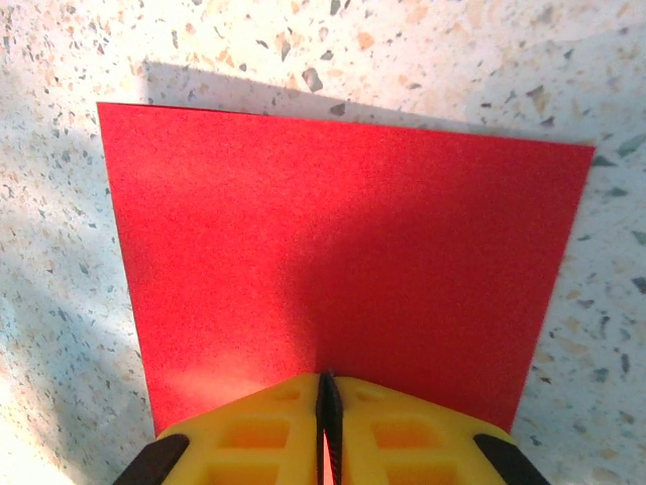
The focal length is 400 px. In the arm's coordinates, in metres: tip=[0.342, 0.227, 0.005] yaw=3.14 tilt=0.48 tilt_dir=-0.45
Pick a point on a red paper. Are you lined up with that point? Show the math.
Red paper: at (382, 255)
Where the gripper would land: (330, 393)
Offset right in the picture ≈ 0.013 m
Offset up in the picture ≈ 0.037 m
Picture right, in the arm's axes = (cos(yaw), sin(yaw)) = (cos(3.14), sin(3.14)) = (-1.000, 0.002)
Picture up, in the arm's axes = (-sin(yaw), cos(yaw)) = (-0.002, -1.000)
Move = offset right × picture right + offset up × picture up = 0.013 × (-1.000, 0.002) + 0.037 × (-0.002, -1.000) = (-0.013, -0.037) m
Target = tip + move = (0.342, 0.227) + (-0.013, -0.037) = (0.329, 0.190) m
Distance to move = √((-0.013)² + (-0.037)²) = 0.039 m
Lined up (within 0.02 m)? 0.039 ≥ 0.02, so no
